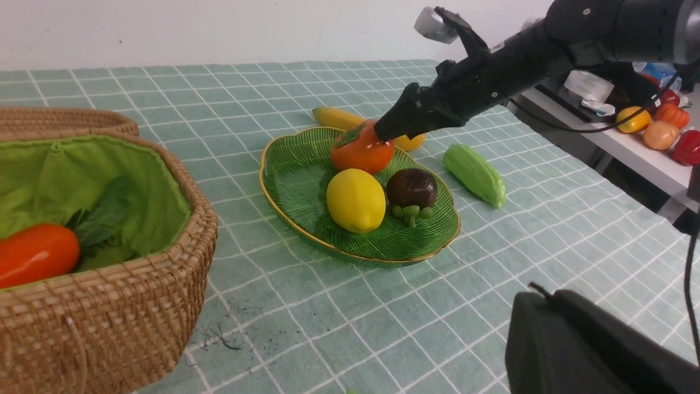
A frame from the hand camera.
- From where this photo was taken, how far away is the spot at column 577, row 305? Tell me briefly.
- 105 mm or so.
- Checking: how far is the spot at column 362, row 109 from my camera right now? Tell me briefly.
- 878 mm from the camera.
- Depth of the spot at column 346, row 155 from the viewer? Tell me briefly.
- 611 mm or so.
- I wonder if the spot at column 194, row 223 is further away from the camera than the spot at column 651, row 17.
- No
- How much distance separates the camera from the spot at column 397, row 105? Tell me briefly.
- Depth: 551 mm.
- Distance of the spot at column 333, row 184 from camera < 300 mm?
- No
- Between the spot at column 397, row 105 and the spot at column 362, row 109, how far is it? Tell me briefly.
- 334 mm
